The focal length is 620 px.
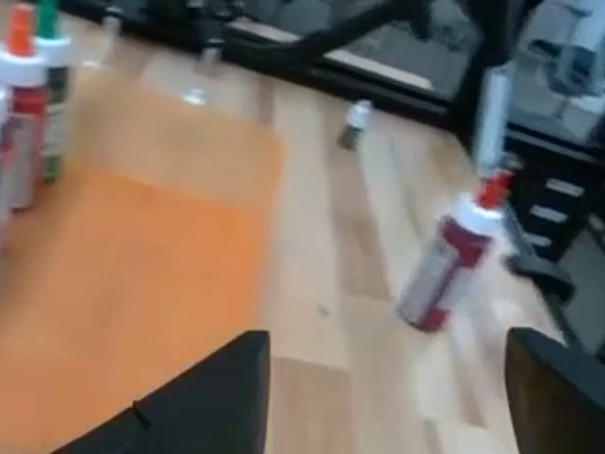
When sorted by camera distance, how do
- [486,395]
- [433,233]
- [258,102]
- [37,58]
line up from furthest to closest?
[258,102] → [433,233] → [486,395] → [37,58]

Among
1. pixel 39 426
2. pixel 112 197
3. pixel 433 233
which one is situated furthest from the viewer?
pixel 433 233

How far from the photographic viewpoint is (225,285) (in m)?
0.399

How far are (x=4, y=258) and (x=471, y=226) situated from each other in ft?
0.900

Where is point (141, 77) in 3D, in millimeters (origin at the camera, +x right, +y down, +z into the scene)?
(-155, -143, 615)

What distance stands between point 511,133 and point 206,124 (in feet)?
1.589

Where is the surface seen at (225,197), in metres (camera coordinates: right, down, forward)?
(-0.058, -0.022, 0.477)

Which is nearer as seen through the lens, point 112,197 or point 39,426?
point 39,426

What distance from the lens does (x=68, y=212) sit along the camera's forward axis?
40.9 cm

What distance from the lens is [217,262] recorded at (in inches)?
16.35

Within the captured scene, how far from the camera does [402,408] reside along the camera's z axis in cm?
35.8

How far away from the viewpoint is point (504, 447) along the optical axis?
1.169 ft

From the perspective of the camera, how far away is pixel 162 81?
2.041ft

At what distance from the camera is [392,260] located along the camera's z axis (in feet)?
1.599

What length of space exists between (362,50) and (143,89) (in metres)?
0.404

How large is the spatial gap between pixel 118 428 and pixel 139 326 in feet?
0.944

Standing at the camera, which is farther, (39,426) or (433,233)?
(433,233)

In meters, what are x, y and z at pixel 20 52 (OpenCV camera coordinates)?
(-0.152, -0.093, 0.346)

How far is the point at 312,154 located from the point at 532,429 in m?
0.517

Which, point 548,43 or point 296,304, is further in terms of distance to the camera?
point 548,43

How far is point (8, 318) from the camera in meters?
0.324

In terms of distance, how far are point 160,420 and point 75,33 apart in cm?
65.7

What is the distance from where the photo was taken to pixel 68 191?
0.428m
